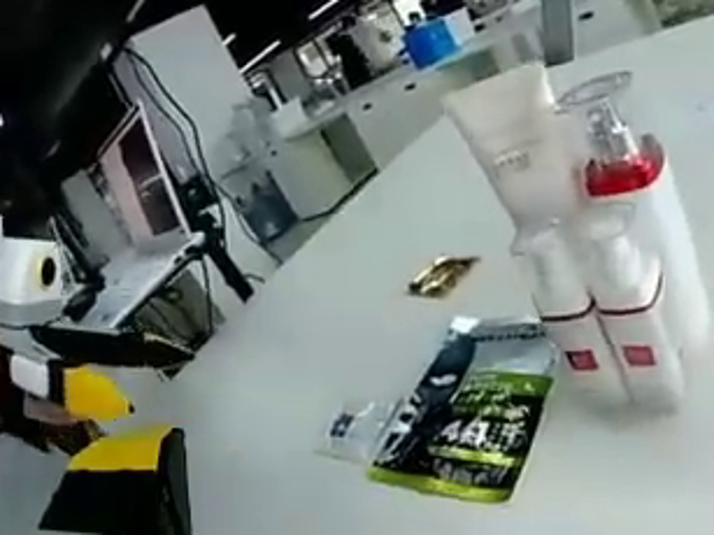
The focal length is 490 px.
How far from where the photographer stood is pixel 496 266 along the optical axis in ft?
1.482

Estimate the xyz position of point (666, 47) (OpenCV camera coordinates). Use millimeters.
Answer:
(569, -413, 716)

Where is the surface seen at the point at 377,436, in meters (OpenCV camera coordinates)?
(0.011, 0.126, 0.351)

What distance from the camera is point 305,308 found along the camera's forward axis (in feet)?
2.113

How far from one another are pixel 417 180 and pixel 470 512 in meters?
0.671

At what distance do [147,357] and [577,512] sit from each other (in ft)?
1.114

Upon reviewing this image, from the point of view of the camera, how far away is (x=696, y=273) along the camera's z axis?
0.717 feet

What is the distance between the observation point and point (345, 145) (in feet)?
12.973

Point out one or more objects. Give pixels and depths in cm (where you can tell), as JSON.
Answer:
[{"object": "small clear packet", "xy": [354, 422]}, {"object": "tall white tube", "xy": [515, 159], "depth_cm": 23.8}, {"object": "pump bottle", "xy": [643, 219]}, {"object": "small gold wrapper", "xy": [443, 273], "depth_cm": 50.5}]

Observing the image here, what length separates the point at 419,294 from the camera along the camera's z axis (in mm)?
494

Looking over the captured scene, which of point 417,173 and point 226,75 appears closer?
point 417,173

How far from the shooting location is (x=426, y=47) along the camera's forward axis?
2.767 metres

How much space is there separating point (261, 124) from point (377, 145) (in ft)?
3.846

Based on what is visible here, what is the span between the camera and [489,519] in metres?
0.235

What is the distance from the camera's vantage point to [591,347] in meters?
0.214

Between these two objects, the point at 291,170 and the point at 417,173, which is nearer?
the point at 417,173

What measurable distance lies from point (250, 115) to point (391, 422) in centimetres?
398.7
